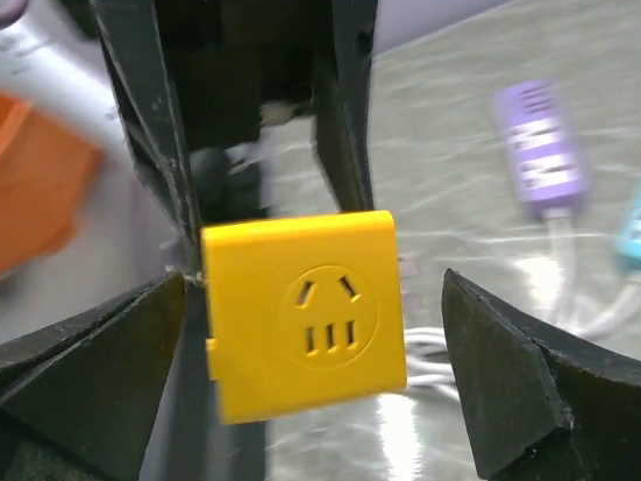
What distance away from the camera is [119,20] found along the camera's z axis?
0.146 m

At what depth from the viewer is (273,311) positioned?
13.4cm

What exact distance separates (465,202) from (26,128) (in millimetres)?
604

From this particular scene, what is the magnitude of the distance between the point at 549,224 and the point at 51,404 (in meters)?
0.437

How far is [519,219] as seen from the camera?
0.443 meters

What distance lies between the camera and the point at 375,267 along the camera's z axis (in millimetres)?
141

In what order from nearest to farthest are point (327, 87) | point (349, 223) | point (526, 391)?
point (526, 391) < point (349, 223) < point (327, 87)

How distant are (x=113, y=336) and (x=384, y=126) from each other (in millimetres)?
531

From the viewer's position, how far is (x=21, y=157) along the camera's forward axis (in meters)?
0.629

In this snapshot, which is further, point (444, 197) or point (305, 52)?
point (444, 197)

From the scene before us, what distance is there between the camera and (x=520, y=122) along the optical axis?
0.465m

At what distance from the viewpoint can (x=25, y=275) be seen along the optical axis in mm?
760

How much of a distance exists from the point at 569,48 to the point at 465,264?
1.010ft

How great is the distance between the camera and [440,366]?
0.377 m

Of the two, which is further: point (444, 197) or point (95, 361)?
point (444, 197)

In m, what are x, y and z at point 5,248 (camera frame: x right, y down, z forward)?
(-0.464, 0.012, 0.675)

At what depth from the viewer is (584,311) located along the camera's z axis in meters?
0.376

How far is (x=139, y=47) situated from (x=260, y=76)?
2.29 inches

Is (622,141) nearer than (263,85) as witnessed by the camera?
No

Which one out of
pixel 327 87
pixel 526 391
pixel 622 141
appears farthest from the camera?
pixel 622 141

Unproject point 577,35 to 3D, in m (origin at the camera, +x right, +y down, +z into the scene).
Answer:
(0.309, -0.246, 0.532)

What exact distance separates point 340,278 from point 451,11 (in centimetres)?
66.0

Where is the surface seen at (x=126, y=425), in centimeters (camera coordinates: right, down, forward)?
(-4.7, 4.5, 11.2)
